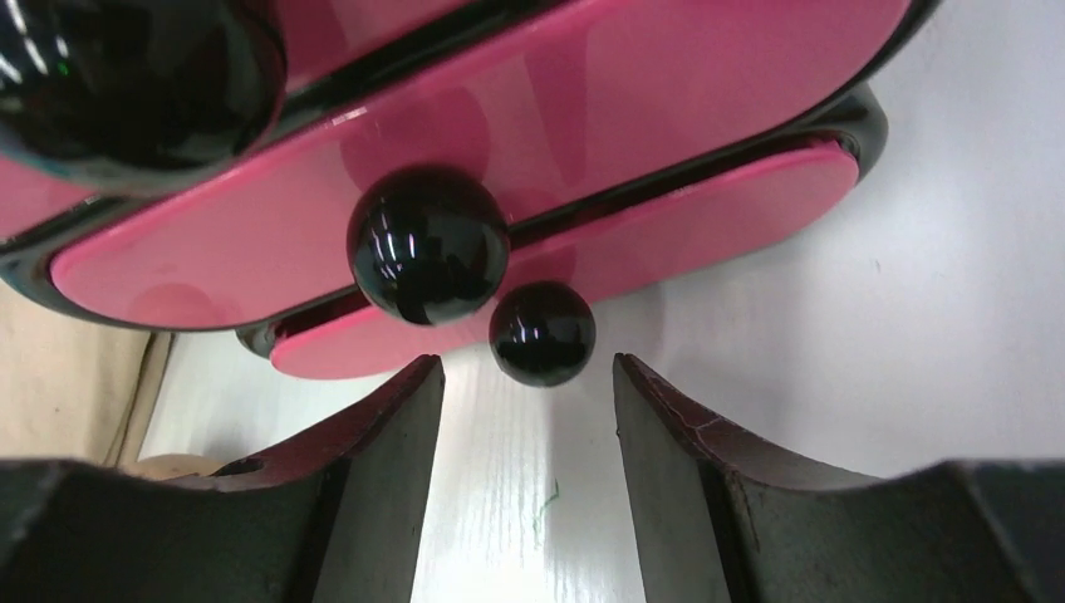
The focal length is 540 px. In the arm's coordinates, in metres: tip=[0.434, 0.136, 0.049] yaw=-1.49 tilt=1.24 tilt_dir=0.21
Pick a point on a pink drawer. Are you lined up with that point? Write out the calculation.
Pink drawer: pixel (619, 87)
Where the gripper would land if lowered straight down: (523, 364)
Error right in the picture ≈ 0.041 m
Error up in the picture ≈ 0.030 m
Picture right, in the arm's axes = (cos(yaw), sin(yaw)) = (cos(-1.49), sin(-1.49)) = (0.081, -0.997)
Picture up, in the arm's axes = (-sin(yaw), cos(yaw)) = (0.997, 0.081)
Move = error right × picture right + error up × picture up = 0.041 × (0.081, -0.997) + 0.030 × (0.997, 0.081) = (0.033, -0.038) m
Target = tip + move = (0.434, 0.136) + (0.033, -0.038) = (0.467, 0.098) m
Distance to move = √(0.033² + (-0.038)²) = 0.050 m
Lined up (within 0.02 m)? 0.050 ≥ 0.02, so no
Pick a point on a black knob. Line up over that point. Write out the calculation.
Black knob: pixel (541, 332)
Where the gripper would land if lowered straight down: (523, 364)
Error right in the picture ≈ 0.008 m
Error up in the picture ≈ 0.005 m
Picture right, in the arm's axes = (cos(yaw), sin(yaw)) = (cos(-1.49), sin(-1.49)) = (0.081, -0.997)
Picture up, in the arm's axes = (-sin(yaw), cos(yaw)) = (0.997, 0.081)
Move = error right × picture right + error up × picture up = 0.008 × (0.081, -0.997) + 0.005 × (0.997, 0.081) = (0.006, -0.008) m
Target = tip + move = (0.434, 0.136) + (0.006, -0.008) = (0.440, 0.128) m
Distance to move = √(0.006² + (-0.008)²) = 0.010 m
Lined up before the move (within 0.02 m)? 0.010 < 0.02, so yes
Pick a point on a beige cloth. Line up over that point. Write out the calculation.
Beige cloth: pixel (83, 367)
Where the gripper would land if lowered straight down: (523, 364)
Error right in the picture ≈ -0.223 m
Error up in the picture ≈ 0.019 m
Picture right, in the arm's axes = (cos(yaw), sin(yaw)) = (cos(-1.49), sin(-1.49)) = (0.081, -0.997)
Picture up, in the arm's axes = (-sin(yaw), cos(yaw)) = (0.997, 0.081)
Move = error right × picture right + error up × picture up = -0.223 × (0.081, -0.997) + 0.019 × (0.997, 0.081) = (0.001, 0.224) m
Target = tip + move = (0.434, 0.136) + (0.001, 0.224) = (0.435, 0.360) m
Distance to move = √(0.001² + 0.224²) = 0.224 m
Lined up before the move (within 0.02 m)? 0.224 ≥ 0.02, so no
